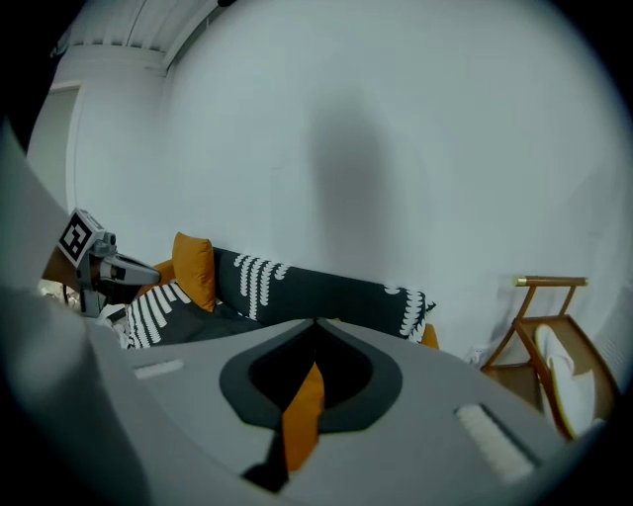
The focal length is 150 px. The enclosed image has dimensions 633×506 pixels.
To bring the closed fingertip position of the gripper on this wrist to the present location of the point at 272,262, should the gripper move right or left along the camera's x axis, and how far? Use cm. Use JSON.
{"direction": "left", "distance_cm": 18.1}

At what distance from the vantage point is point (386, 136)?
1.017 ft

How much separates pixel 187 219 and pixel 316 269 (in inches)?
43.76

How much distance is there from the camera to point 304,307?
496 millimetres

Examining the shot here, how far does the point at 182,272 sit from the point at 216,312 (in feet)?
1.082

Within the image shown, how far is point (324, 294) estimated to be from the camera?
0.469 metres

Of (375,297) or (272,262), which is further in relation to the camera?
(272,262)

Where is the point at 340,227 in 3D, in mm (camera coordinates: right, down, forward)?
(69, -62, 444)

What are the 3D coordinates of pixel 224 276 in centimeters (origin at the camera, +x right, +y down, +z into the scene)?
(-48.9, 14.6, 70.0)

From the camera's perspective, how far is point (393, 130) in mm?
297

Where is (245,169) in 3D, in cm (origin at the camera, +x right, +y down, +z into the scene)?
(-29.5, -32.4, 53.8)

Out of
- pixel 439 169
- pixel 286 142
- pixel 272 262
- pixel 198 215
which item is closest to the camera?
pixel 439 169

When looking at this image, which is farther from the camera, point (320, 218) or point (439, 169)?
point (320, 218)

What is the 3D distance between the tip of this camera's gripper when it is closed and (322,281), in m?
0.384

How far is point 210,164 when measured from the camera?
2.088ft

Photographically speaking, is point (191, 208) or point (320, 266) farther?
point (191, 208)

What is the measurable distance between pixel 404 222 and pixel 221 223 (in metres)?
0.829

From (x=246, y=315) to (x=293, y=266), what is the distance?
35.4cm

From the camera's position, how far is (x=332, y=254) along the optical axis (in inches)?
18.99

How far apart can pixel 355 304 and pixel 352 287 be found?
55 mm

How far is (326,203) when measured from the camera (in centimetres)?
43.9

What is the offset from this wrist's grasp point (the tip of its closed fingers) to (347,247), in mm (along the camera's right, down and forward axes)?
(99, -55, 346)

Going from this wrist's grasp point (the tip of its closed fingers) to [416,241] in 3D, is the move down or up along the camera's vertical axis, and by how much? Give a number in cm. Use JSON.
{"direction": "up", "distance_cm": 7.1}

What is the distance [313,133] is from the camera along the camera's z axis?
386 millimetres

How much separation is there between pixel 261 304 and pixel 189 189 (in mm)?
947

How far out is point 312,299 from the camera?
0.485 metres

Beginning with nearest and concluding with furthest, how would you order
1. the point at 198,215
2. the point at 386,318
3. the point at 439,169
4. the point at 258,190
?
the point at 439,169
the point at 386,318
the point at 258,190
the point at 198,215
